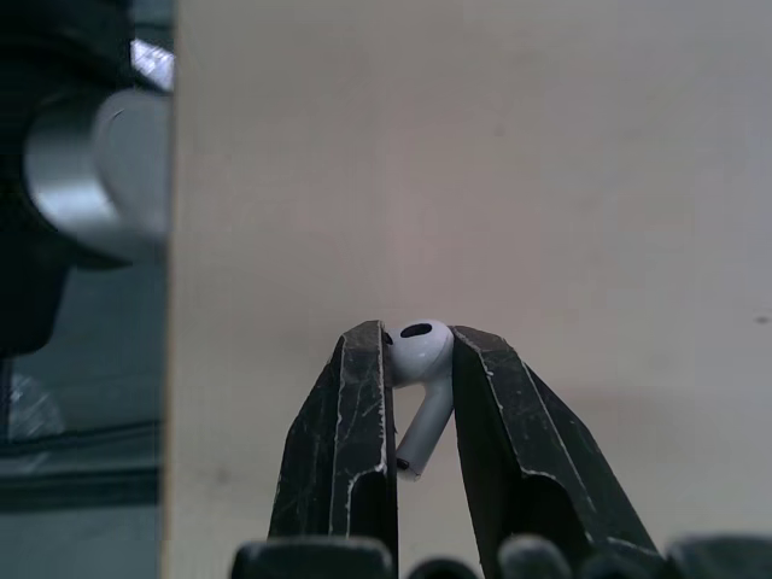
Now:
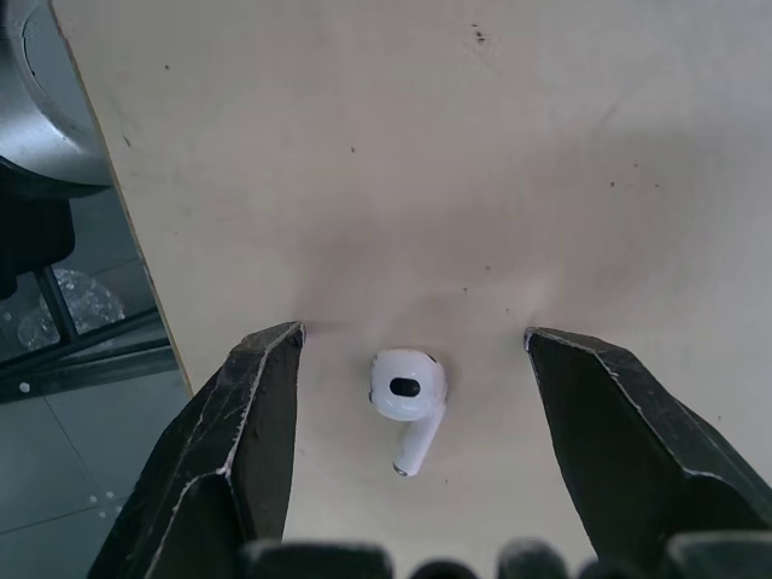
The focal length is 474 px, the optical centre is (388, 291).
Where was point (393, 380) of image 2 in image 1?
moved
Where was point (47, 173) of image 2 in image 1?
[76, 232]
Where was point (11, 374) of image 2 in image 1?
out of view
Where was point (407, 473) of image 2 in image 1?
moved
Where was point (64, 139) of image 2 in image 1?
[106, 204]
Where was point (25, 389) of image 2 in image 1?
out of view
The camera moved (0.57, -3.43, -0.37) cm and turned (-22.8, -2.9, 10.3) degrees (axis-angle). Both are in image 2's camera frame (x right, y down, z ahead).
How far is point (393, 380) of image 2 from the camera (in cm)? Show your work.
In image 1: it moved, so can't triangulate
Estimated depth ≈ 10.3 cm
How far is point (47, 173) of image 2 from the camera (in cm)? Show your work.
In image 1: (76, 232)
Lens distortion: small
With the camera's turn undone = (76, 232) rotated by (22.8, 2.9, -10.3) degrees = (53, 90)
Disparity in y = 90 - 173 = -83 px
Pixels from centre = 90 - 291 = -201 px
Depth = (focal length × move down - pixels from centre × move ahead) / disparity = (474 × (-3.43) - (-201) × (-0.37)) / (-83) = (-1625.82 - 74.37) / (-83) = -1700.19 / (-83) = 20.5 cm
